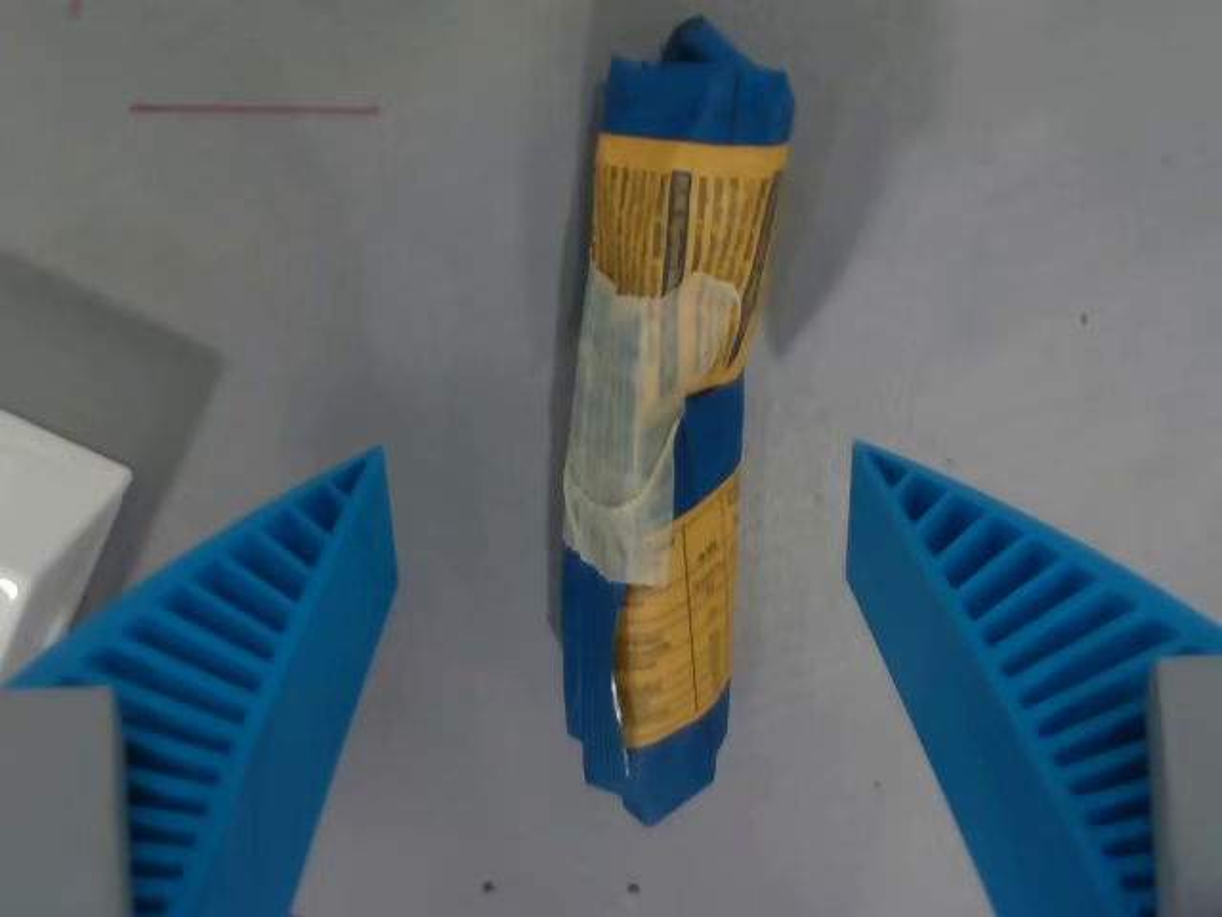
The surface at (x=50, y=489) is 1.8 cm above the table.
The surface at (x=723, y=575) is 1.9 cm above the table.
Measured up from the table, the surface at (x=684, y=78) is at 3.0 cm.
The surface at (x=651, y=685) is 3.4 cm above the table.
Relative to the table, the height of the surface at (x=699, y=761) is 2.6 cm.
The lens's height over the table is 22.2 cm.
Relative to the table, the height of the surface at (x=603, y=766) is 3.2 cm.
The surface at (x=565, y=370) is 0.0 cm above the table.
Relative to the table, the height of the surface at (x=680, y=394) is 3.0 cm.
